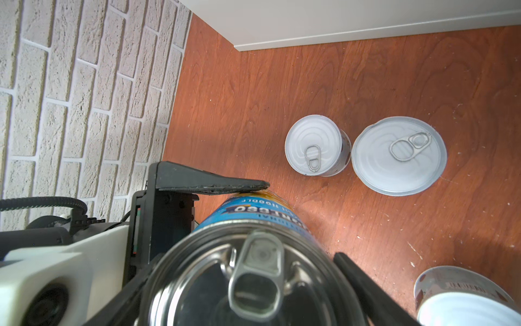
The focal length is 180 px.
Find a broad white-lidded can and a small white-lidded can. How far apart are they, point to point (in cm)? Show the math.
Broad white-lidded can: pixel (458, 298), depth ≈ 14.7 cm
Small white-lidded can: pixel (317, 147), depth ≈ 23.5 cm
Offset in the image plane ≈ 14.4 cm
Depth offset = 23.5 - 14.7 = 8.8 cm
Total distance = sqrt(offset in the image plane^2 + depth offset^2) = sqrt(14.4^2 + 8.8^2) = 16.9 cm
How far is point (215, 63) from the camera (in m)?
0.490
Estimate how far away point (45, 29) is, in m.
0.433
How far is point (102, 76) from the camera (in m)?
0.532
